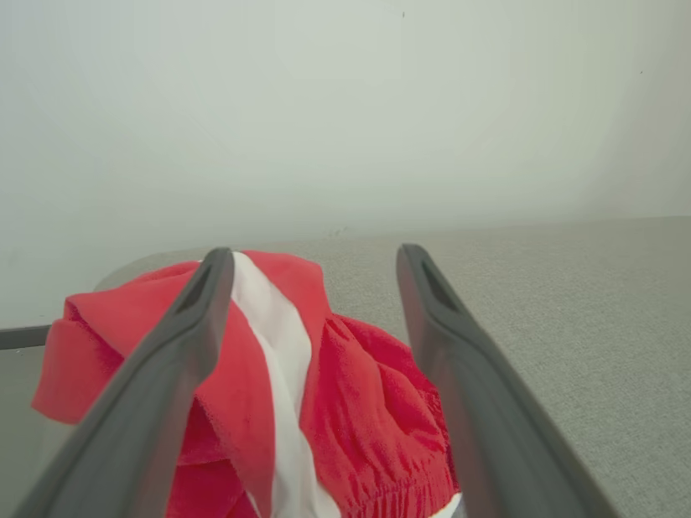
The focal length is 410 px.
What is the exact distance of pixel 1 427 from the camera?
62.0 centimetres

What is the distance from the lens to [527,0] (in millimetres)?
647

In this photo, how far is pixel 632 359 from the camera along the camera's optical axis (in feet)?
1.300

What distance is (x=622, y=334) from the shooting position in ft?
1.387

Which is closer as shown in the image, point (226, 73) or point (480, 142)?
point (226, 73)

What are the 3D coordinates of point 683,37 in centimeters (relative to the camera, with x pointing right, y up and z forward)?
(56.4, 37.2, 75.4)

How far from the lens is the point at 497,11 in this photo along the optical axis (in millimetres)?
643

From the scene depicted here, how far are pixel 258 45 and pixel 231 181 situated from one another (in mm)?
204

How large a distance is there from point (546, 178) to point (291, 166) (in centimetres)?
49.6

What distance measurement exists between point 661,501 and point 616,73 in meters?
0.716

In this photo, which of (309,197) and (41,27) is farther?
(309,197)

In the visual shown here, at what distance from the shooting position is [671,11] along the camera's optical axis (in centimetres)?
72.0

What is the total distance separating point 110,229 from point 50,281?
15.1cm

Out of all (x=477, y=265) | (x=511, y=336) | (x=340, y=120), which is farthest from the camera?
(x=340, y=120)

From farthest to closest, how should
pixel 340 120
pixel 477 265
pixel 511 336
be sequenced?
pixel 340 120, pixel 477 265, pixel 511 336

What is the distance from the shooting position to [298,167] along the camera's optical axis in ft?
2.266

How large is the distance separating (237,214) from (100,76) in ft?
0.929

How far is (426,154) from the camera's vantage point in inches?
29.31

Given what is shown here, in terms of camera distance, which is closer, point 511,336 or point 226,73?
point 511,336

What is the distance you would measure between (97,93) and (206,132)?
6.09 inches

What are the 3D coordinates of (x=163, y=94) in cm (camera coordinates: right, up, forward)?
(-25.7, 23.4, 56.6)

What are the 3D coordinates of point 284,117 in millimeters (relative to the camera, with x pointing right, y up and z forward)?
(-95, 217, 638)

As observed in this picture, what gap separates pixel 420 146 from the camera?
2.402ft
